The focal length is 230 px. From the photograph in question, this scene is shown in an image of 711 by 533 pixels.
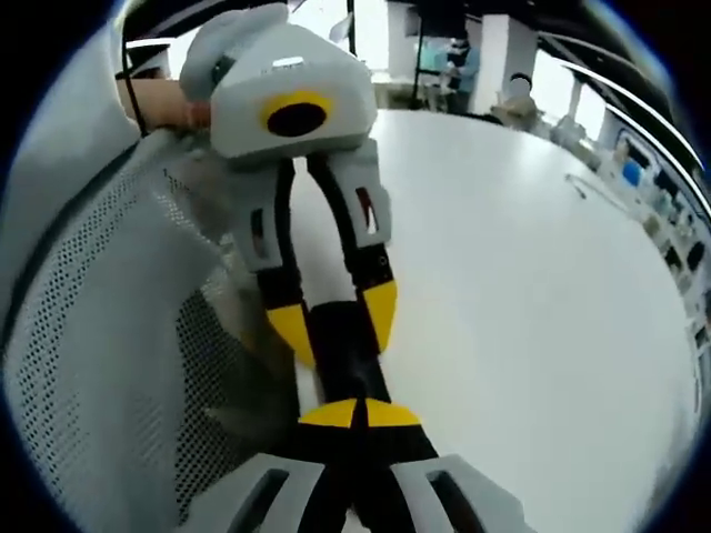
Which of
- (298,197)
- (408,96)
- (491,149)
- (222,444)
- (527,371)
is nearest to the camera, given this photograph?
(222,444)

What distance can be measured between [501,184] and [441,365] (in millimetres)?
315

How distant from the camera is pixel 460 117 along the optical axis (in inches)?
23.17

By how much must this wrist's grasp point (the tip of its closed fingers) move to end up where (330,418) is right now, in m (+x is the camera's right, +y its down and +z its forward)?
(-0.022, -0.003, -0.045)

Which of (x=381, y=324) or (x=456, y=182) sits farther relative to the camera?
(x=456, y=182)

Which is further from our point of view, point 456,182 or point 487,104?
point 487,104

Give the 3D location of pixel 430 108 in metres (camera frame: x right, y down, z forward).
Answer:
(0.682, -1.646, 1.633)

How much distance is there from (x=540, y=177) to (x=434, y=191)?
0.32 m

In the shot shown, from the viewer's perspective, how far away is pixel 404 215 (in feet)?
0.79

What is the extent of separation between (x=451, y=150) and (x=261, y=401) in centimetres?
48.0

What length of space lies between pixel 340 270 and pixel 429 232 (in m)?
0.10

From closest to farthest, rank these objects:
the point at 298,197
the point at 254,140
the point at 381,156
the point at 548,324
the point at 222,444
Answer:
1. the point at 254,140
2. the point at 222,444
3. the point at 548,324
4. the point at 298,197
5. the point at 381,156

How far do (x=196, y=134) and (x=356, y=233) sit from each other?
15.8cm

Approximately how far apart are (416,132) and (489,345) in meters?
0.47

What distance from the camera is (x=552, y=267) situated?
20.0 centimetres

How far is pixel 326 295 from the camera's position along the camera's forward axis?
18.2cm

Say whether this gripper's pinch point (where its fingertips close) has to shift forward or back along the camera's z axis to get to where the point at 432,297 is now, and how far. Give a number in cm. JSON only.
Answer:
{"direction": "forward", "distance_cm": 5.3}

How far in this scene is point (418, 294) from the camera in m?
0.18

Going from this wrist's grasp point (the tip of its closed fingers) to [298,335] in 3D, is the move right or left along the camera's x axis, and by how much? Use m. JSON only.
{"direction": "left", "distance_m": 0.045}

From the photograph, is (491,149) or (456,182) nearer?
(456,182)

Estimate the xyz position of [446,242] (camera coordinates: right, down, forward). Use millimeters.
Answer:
(88, -43, 217)

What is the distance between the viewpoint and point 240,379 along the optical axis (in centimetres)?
15.2

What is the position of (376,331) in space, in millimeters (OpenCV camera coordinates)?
(12, 27, 141)

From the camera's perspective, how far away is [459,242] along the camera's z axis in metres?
0.22

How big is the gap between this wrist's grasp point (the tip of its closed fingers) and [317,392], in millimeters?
40

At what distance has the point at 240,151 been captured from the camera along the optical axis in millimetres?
78

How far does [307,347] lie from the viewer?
134 millimetres
